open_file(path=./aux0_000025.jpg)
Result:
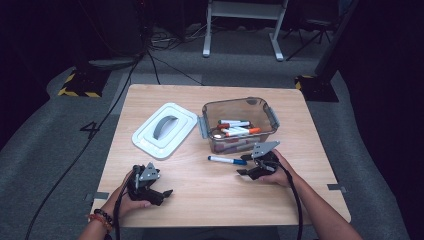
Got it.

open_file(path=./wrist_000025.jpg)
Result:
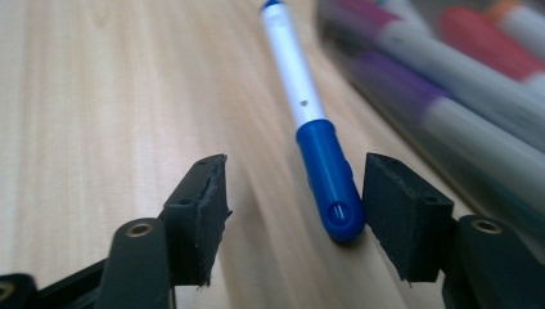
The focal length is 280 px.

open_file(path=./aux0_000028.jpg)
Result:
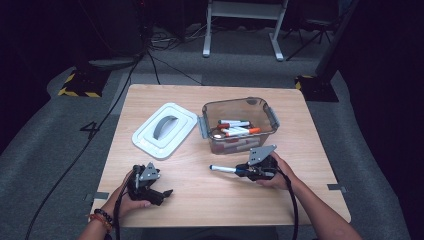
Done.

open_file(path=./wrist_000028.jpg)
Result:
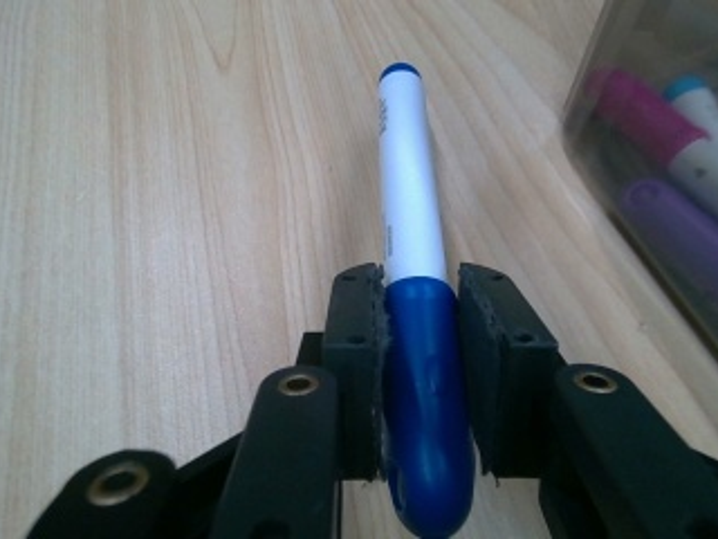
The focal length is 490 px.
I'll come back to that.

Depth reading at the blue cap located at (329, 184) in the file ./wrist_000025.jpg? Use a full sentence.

The camera sees the blue cap located at (329, 184) in the file ./wrist_000025.jpg at a depth of 0.096m.

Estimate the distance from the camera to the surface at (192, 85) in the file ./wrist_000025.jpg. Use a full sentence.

The surface at (192, 85) in the file ./wrist_000025.jpg is at a depth of 0.145m.

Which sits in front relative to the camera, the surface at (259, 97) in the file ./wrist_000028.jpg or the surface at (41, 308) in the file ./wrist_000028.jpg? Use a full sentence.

Checking the surface at (259, 97) in the file ./wrist_000028.jpg against the surface at (41, 308) in the file ./wrist_000028.jpg, the one with less depth is the surface at (41, 308) in the file ./wrist_000028.jpg.

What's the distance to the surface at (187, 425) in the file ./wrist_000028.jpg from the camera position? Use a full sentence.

Looking through the camera, the surface at (187, 425) in the file ./wrist_000028.jpg is about 0.130m away.

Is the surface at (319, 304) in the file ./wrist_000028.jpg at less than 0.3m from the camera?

yep

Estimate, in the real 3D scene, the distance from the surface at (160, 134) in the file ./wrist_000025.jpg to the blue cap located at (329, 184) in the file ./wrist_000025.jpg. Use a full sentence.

The distance from the surface at (160, 134) in the file ./wrist_000025.jpg to the blue cap located at (329, 184) in the file ./wrist_000025.jpg is 0.082m.

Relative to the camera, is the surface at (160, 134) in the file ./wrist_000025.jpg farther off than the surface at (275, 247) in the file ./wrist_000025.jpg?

yep

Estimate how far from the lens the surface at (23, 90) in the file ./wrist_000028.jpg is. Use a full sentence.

The distance from the camera to the surface at (23, 90) in the file ./wrist_000028.jpg comes out to 0.180m.

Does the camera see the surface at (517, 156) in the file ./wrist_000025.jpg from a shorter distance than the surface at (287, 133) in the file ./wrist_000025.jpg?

yep

